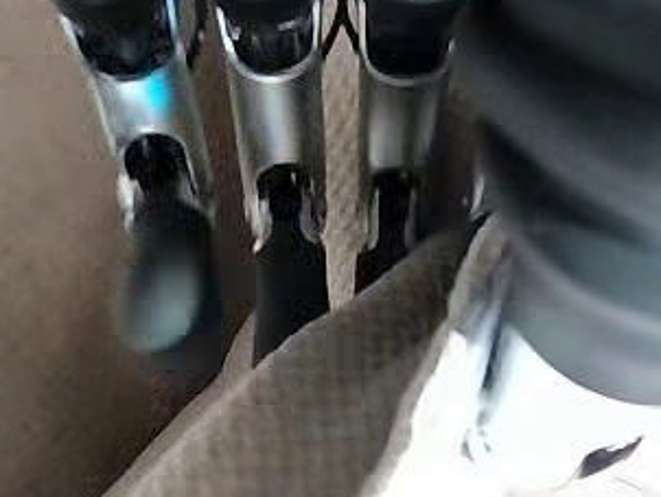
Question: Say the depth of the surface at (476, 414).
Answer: Around 10.5 centimetres.

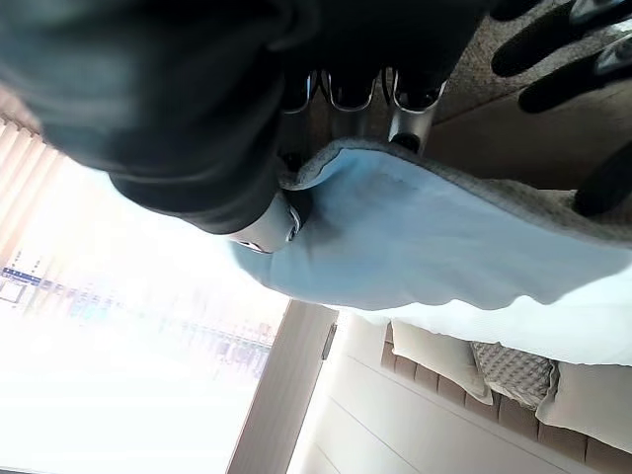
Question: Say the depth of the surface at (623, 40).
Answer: Around 11.4 centimetres.

